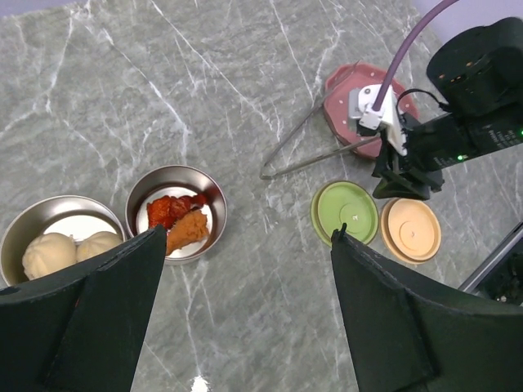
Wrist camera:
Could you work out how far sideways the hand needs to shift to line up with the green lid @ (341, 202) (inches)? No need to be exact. right by 5
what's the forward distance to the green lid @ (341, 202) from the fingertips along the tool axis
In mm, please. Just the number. 234
